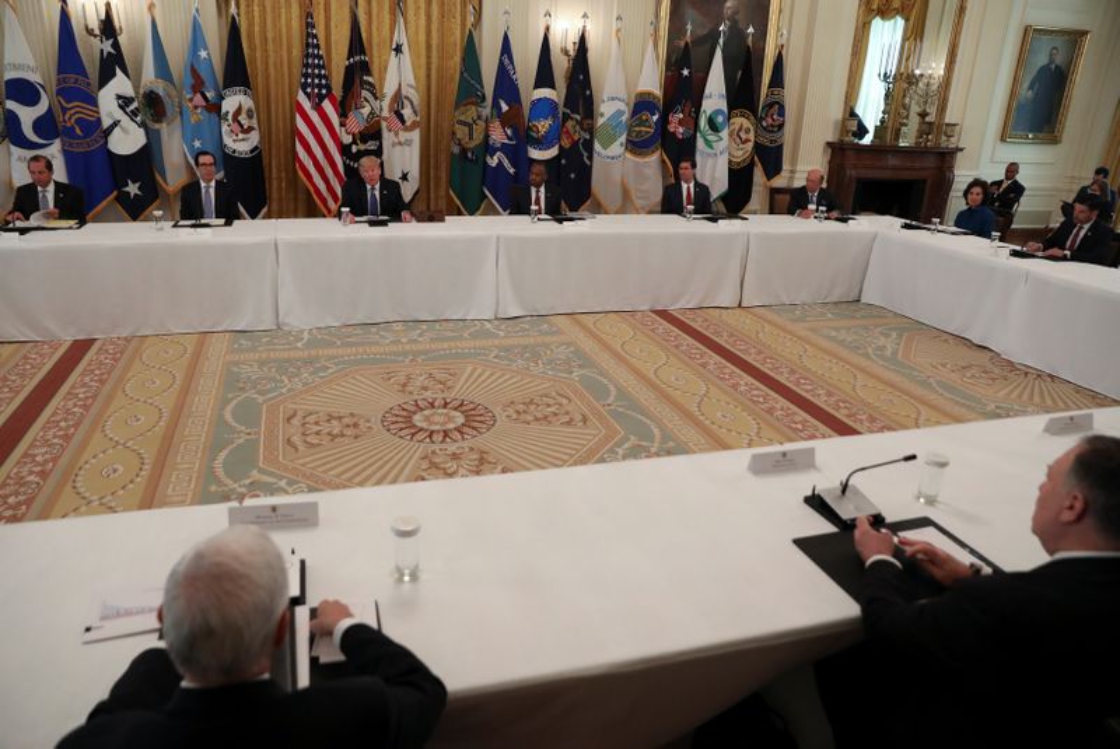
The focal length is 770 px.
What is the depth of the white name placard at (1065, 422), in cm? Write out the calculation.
Opposite edges: (1043, 427), (1093, 421)
True size ~ 17.9 cm
Size in pixels = sqrt((1093 - 1043)**2 + (427 - 421)**2) = 50 px
Depth = focal length * true size / size in pixels = 770 * 17.9 / 50 = 275.7 cm
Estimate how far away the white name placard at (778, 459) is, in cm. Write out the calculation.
Opposite edges: (747, 464), (816, 457)
True size ~ 20.9 cm
Size in pixels = sqrt((816 - 747)**2 + (464 - 457)**2) = 69 px
Depth = focal length * true size / size in pixels = 770 * 20.9 / 69 = 233.2 cm
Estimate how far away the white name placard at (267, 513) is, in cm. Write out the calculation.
Opposite edges: (227, 518), (319, 514)
True size ~ 22.9 cm
Size in pixels = sqrt((319 - 227)**2 + (518 - 514)**2) = 92 px
Depth = focal length * true size / size in pixels = 770 * 22.9 / 92 = 191.7 cm
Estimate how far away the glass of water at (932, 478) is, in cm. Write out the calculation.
Opposite edges: (939, 453), (923, 503)
True size ~ 15.1 cm
Size in pixels = sqrt((939 - 923)**2 + (503 - 453)**2) = 52 px
Depth = focal length * true size / size in pixels = 770 * 15.1 / 52 = 223.6 cm
